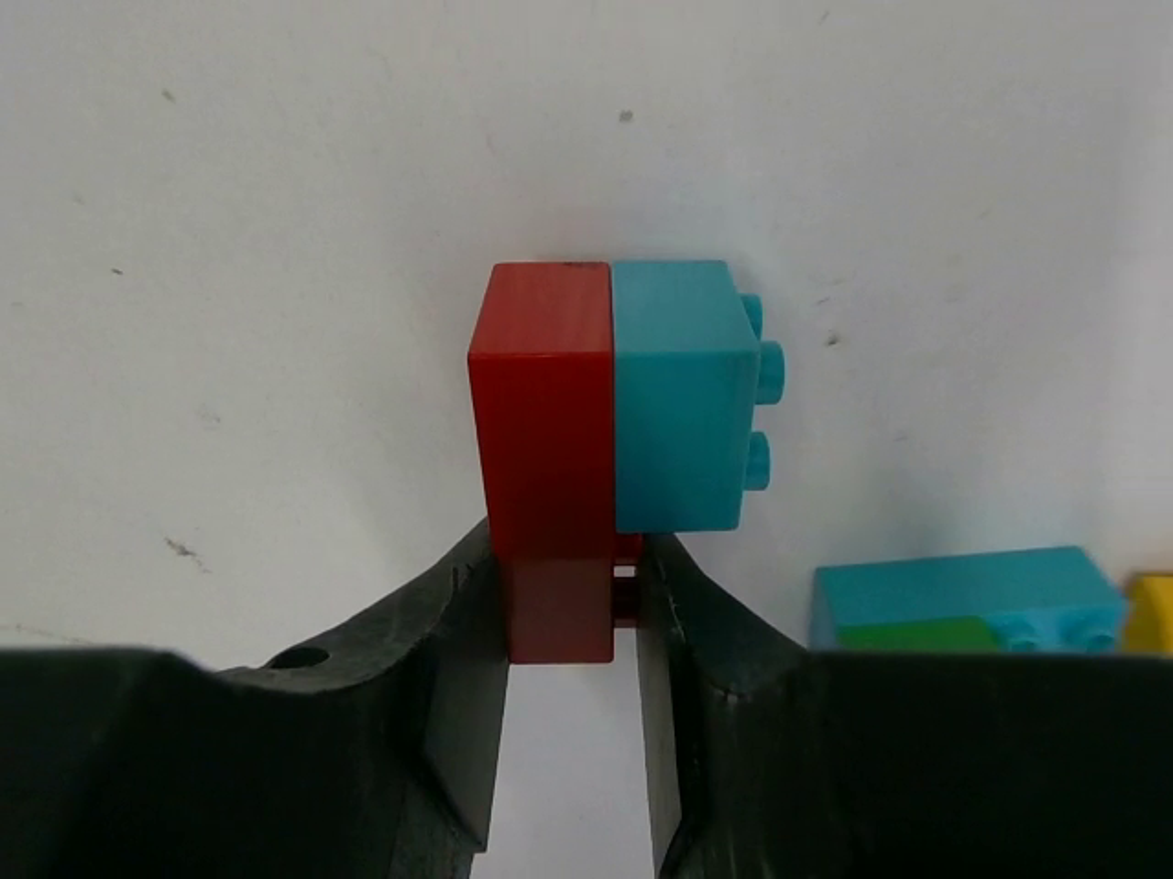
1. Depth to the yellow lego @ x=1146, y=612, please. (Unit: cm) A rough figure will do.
17 cm
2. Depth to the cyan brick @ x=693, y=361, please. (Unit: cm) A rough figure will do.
9 cm
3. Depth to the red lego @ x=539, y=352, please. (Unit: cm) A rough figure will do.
9 cm
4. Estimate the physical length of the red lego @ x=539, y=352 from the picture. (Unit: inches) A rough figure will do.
3 in
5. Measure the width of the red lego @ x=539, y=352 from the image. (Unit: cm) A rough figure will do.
2 cm
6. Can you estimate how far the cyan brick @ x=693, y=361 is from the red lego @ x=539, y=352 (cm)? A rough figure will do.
2 cm
